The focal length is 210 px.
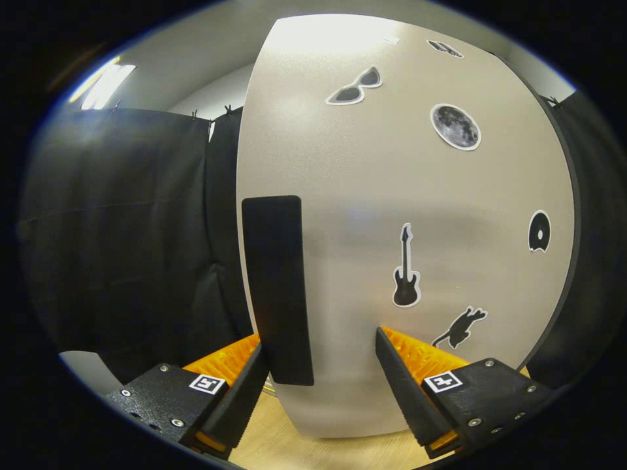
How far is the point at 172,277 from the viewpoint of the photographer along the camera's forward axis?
857 mm

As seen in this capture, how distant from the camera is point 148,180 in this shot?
0.791 m

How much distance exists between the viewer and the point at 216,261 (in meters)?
1.008

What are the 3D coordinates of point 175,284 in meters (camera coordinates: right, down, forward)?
(-0.679, 0.265, 0.864)

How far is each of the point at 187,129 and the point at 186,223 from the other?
0.639 meters

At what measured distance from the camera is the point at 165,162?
33.65 inches

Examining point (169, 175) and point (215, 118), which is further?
point (215, 118)

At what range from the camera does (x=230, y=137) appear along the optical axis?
3.246 ft

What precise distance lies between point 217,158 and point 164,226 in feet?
1.614

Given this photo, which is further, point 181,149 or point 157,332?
point 181,149

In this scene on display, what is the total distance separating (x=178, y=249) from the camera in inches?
35.35

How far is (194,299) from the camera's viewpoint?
2.983 feet

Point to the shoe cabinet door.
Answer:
[424, 195]

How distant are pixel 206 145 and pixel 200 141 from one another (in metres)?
0.042

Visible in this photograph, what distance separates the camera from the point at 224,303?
0.997 m

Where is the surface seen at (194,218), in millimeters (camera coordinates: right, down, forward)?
(-604, -102, 970)

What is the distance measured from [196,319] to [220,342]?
0.641 ft
